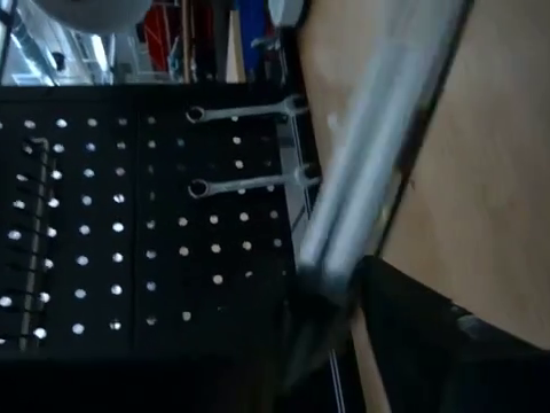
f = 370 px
(1) Can you tell if pixel (471, 161) is more than 400 mm away from the camera? True or false?
Solution: false
(2) Looking at this photo, what's the depth of the blurred bar near (366, 172) in mm? Leave out the unit.
Solution: 96
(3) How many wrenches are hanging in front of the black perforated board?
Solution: Two wrenches
(4) How far does pixel (30, 53) lie from the point of view of this shot in mm? Leave out the unit.
Solution: 3672
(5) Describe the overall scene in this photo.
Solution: The view is a dim, tilted look at a work area, with a black perforated board holding metal tools on the left and a light wooden surface on the right. A blurry silvery object and dark shapes fill the foreground. Some colorful items and brighter background clutter appear at the top.
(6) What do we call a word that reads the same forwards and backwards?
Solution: A word that reads the same in both directions is called a palindrome.
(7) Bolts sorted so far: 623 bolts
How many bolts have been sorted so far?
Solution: So far, 623 bolts have been sorted.
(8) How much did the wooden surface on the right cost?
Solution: The photo can't show what the wooden surface cost, so I can't tell.
